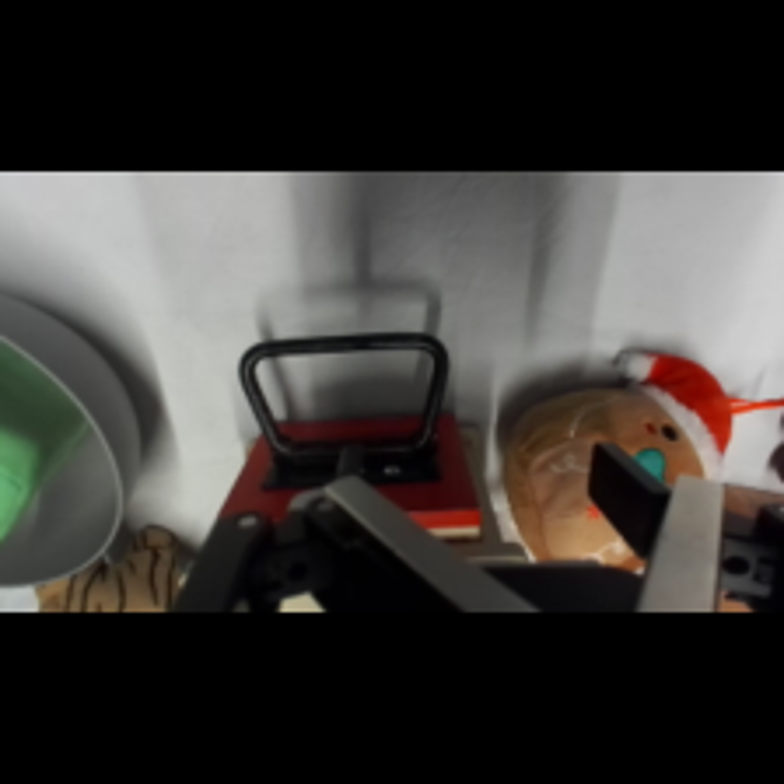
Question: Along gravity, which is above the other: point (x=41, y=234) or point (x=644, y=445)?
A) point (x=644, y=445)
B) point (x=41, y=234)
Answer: A)

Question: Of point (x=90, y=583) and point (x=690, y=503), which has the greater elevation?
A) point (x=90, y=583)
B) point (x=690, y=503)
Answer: B)

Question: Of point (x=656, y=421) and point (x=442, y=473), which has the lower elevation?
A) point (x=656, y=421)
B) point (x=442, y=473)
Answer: A)

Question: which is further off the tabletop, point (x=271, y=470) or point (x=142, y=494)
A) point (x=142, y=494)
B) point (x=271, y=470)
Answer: B)

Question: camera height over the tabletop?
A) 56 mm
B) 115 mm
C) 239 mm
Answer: C)

